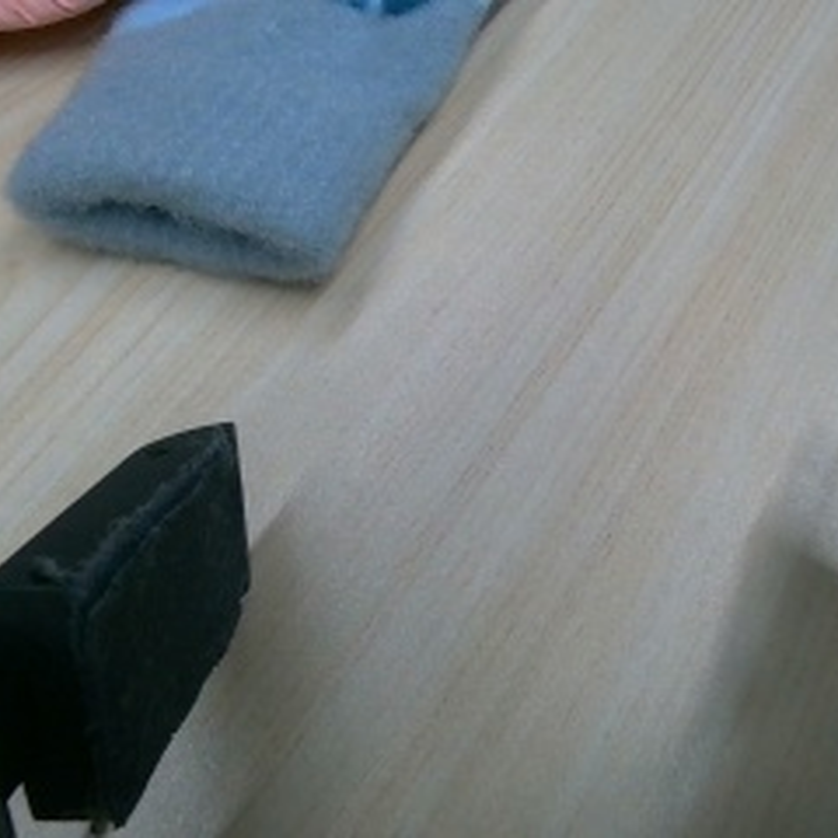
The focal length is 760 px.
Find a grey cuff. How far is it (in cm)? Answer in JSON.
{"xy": [211, 158], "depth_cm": 11.3}
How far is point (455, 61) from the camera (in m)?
0.14
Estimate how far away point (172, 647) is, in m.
0.07
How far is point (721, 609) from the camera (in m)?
0.10
